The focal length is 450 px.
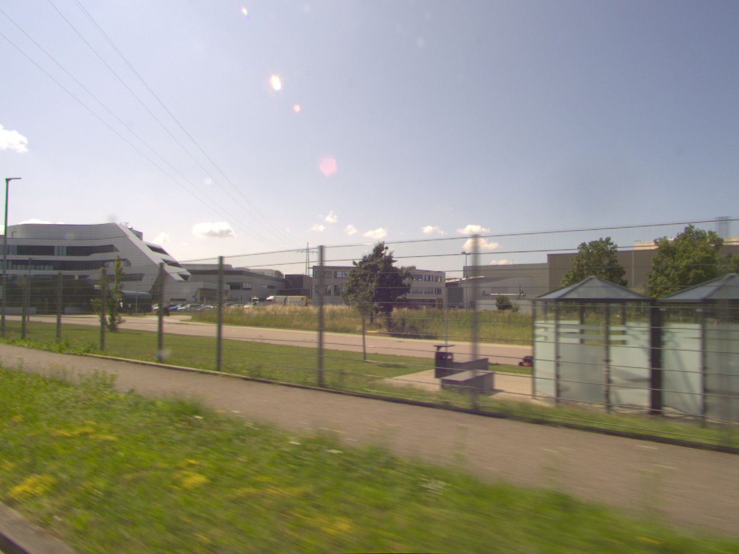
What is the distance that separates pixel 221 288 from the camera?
8.54 m

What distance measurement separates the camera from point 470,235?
220 inches

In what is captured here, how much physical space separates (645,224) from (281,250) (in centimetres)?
516

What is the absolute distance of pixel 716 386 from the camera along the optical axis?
8155 millimetres

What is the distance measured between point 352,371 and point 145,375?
292 inches

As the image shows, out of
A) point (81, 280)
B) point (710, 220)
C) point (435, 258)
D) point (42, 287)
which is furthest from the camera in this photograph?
point (42, 287)

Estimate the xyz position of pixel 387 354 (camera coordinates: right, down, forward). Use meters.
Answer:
(0.83, 3.39, 20.59)

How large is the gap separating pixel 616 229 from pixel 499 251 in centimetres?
127

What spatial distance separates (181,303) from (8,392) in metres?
3.39

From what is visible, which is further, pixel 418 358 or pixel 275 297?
pixel 418 358

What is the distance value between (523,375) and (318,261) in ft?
33.6

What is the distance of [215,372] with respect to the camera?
820 cm

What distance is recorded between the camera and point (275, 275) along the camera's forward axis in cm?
761

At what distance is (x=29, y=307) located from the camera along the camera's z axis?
1406cm

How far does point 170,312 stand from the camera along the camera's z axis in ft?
31.0

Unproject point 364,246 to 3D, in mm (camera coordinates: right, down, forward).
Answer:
(-70, -423, 6483)

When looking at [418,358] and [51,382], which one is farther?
[418,358]

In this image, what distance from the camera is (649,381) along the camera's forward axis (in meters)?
9.40

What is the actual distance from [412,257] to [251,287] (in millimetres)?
3304

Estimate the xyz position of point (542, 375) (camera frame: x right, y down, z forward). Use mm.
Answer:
(4162, 2263, 10656)

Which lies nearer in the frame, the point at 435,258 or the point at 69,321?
the point at 435,258

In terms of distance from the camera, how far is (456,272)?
223 inches

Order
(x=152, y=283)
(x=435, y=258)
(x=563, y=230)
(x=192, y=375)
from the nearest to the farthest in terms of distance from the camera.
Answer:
(x=563, y=230) → (x=435, y=258) → (x=192, y=375) → (x=152, y=283)
